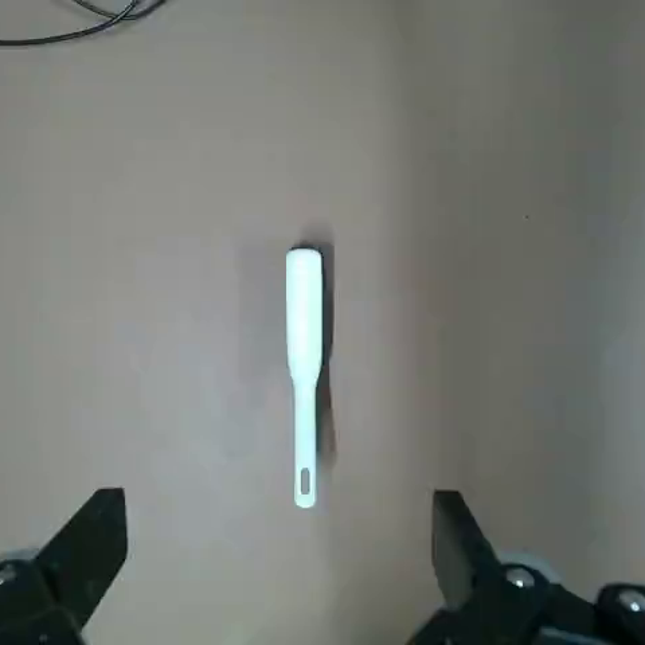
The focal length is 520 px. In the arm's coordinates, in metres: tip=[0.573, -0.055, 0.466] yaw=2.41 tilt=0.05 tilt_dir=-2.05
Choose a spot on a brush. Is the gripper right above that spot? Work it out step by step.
Brush: pixel (304, 370)
Where the gripper would land: (313, 346)
Error right in the picture: about -0.010 m
Error up in the picture: about -0.025 m
Picture right, in the arm's axes = (cos(yaw), sin(yaw)) = (cos(2.41), sin(2.41)) = (-0.744, 0.668)
Picture up, in the arm's axes = (-sin(yaw), cos(yaw)) = (-0.668, -0.744)
Move = error right * picture right + error up * picture up = -0.010 * (-0.744, 0.668) + (-0.025) * (-0.668, -0.744) = (0.024, 0.012) m
New position = tip + move = (0.573, -0.055) + (0.024, 0.012) = (0.597, -0.043) m
Distance to move = sqrt(0.024^2 + 0.012^2) = 0.027 m
Lined up (within 0.02 m)? 0.027 >= 0.02, so no
